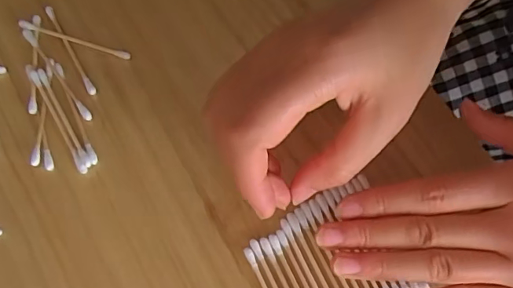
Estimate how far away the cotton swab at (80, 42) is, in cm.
29.2
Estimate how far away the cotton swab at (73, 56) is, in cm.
28.9
